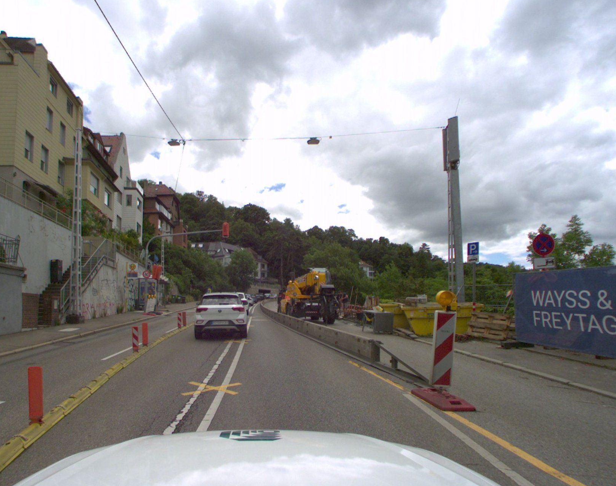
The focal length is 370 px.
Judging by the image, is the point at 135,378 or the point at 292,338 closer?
the point at 135,378

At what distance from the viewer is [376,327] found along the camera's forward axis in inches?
572

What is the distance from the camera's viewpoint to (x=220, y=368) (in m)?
7.01

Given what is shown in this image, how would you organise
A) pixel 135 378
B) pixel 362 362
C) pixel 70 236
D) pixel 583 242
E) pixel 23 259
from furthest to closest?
pixel 70 236
pixel 23 259
pixel 583 242
pixel 362 362
pixel 135 378

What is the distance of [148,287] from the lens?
2727 cm

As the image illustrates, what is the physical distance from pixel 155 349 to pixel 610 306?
33.1ft

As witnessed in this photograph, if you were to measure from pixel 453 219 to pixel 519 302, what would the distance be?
24.6 feet

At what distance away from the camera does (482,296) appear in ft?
62.1

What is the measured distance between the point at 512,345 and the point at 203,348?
827cm

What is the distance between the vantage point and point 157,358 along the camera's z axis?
8034mm

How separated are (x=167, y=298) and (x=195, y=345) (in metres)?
31.6

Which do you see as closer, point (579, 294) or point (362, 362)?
point (362, 362)

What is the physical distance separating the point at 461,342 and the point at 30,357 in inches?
480

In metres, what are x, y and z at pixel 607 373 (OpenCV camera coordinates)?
(5.38, 2.43, 7.61)

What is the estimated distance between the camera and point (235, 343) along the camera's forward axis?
10.4 meters

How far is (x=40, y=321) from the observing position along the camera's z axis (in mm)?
13700

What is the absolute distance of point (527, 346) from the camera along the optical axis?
10523 mm

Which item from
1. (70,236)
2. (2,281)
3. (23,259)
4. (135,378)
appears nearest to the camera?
(135,378)

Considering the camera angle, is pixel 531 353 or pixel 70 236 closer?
pixel 531 353

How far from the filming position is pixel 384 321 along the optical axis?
14658 mm

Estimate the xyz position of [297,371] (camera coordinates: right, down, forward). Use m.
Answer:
(-0.25, 2.42, 6.84)

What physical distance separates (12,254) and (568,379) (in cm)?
1862

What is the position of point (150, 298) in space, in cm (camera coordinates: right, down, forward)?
(-1099, 370, 2373)
